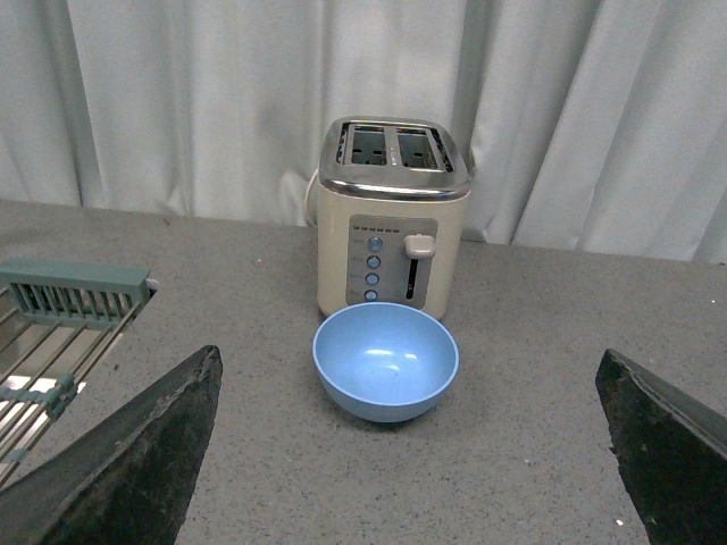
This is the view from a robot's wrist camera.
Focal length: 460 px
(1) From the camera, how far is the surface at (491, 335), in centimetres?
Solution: 53.6 centimetres.
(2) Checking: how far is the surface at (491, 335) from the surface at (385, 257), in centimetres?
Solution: 17.8 centimetres.
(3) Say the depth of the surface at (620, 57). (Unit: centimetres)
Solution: 54.6 centimetres.
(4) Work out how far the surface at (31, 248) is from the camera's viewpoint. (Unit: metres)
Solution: 0.651 metres.
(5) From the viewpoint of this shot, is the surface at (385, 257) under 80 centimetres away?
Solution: Yes.
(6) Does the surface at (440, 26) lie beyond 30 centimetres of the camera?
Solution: Yes.
